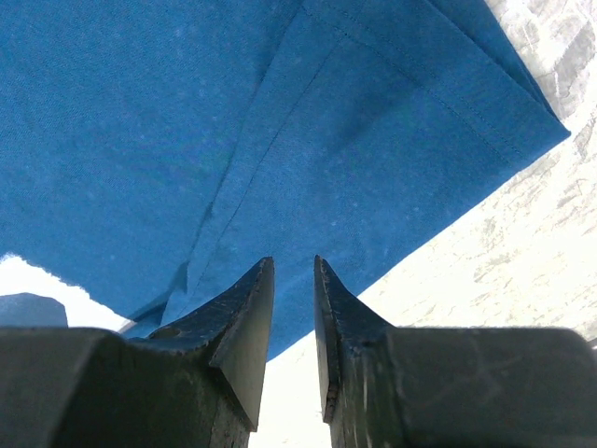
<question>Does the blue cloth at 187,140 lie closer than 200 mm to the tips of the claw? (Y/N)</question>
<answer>Y.</answer>
